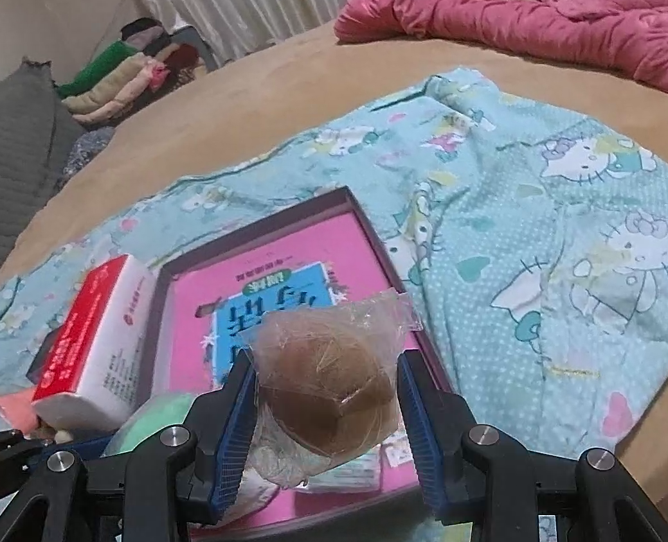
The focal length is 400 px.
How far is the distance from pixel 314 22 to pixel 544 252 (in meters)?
2.840

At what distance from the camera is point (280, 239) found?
418 millimetres

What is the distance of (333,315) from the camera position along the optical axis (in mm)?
124

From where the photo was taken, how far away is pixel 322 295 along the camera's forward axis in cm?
34.1

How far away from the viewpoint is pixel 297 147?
59.7 cm

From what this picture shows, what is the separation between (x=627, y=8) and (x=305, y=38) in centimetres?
129.1

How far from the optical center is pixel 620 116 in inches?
14.43

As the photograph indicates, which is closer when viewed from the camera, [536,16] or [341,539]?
[341,539]

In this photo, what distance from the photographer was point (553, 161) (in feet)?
1.135

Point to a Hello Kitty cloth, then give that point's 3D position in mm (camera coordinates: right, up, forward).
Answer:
(565,228), at (189, 33, 285)

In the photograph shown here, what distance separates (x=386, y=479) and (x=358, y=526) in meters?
0.033

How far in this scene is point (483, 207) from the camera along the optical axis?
0.345 m

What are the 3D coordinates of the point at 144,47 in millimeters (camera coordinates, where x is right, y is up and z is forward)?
(-1112, 1298, 1858)

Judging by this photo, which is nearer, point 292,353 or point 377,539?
point 292,353

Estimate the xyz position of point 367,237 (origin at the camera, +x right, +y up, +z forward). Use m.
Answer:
(0.032, 0.032, 0.375)

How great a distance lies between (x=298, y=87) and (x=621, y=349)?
0.868 m

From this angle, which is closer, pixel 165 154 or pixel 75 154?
pixel 165 154

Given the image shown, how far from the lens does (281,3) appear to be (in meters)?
2.326

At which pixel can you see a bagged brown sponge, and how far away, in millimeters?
(328,395), 105 millimeters
